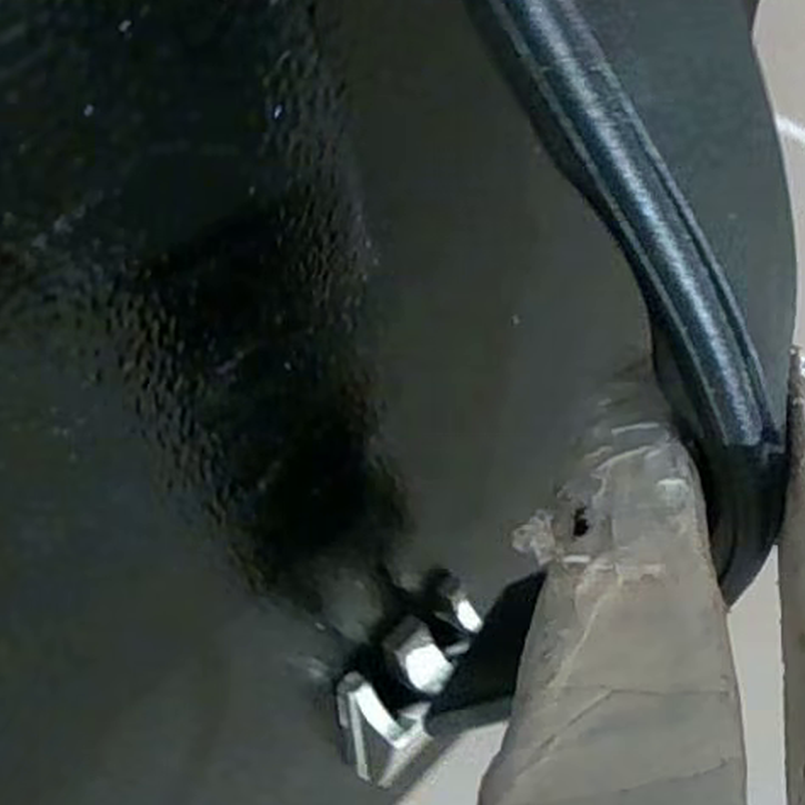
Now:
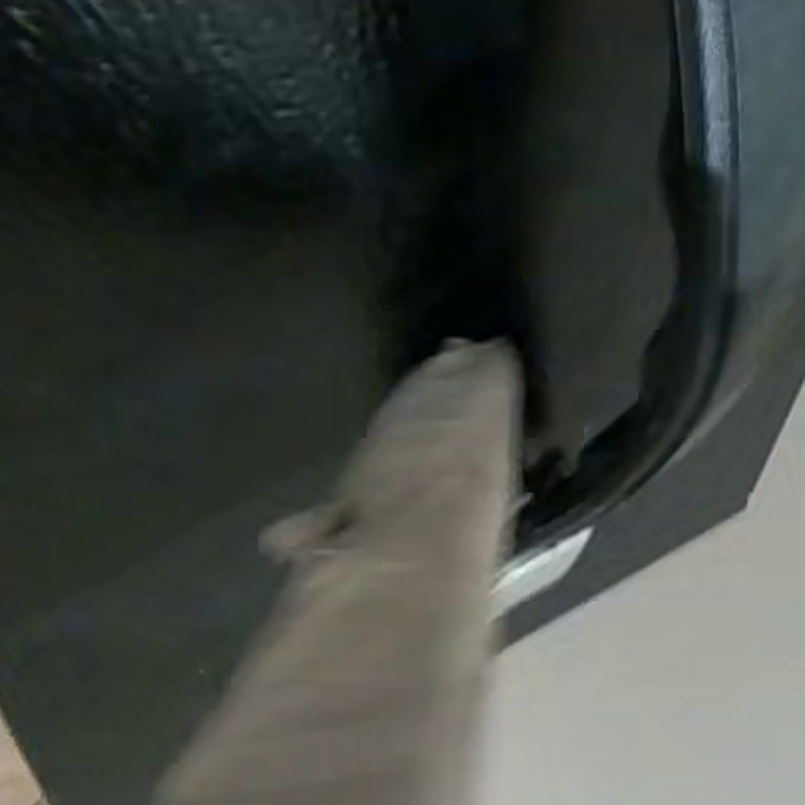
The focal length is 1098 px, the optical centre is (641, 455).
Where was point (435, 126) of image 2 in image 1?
moved
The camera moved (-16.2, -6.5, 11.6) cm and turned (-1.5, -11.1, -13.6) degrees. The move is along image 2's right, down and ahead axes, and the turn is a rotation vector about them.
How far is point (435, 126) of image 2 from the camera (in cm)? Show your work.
In image 1: it moved, so can't triangulate
Estimated depth ≈ 11.4 cm
